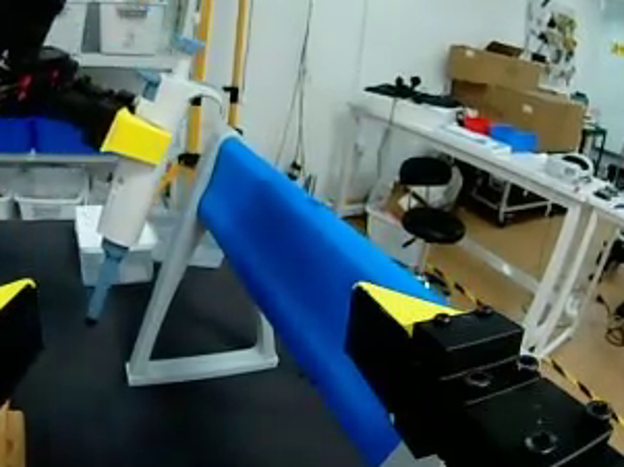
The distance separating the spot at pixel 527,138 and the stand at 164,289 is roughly 195 cm.
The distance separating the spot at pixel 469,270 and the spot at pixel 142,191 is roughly 242 cm.
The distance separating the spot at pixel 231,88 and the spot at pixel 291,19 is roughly 78 cm.
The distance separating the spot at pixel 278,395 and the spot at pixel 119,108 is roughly 34 cm.
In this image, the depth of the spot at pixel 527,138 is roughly 187 cm.
